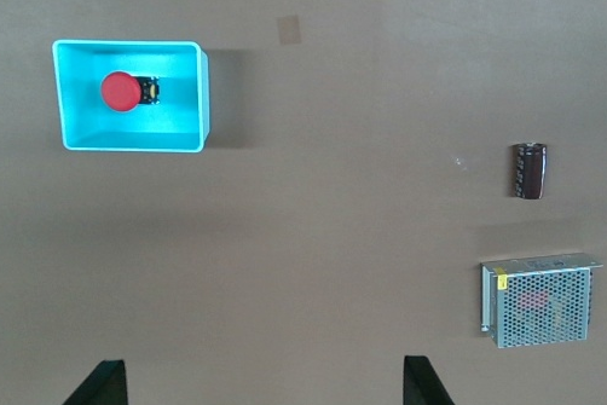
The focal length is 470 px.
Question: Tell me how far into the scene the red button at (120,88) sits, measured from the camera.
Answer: 44.7 cm

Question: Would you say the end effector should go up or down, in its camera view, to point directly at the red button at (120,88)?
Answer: up

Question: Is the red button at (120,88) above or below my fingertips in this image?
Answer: above

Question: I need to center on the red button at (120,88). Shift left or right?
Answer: left

